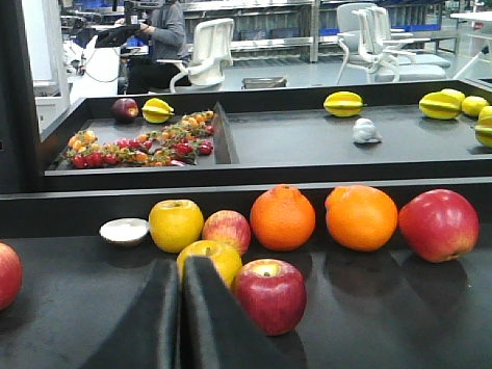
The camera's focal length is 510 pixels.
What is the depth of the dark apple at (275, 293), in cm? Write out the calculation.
Physical size ~ 8.2 cm
Edge pixels: (247, 263), (299, 320)
Size in pixels = sqrt((299 - 247)**2 + (320 - 263)**2) = 77 px
Depth = focal length * physical size / size in pixels = 510 * 8.2 / 77 = 54.3 cm
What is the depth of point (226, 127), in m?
1.31
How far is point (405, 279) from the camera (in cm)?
67.8
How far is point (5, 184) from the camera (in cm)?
86.4
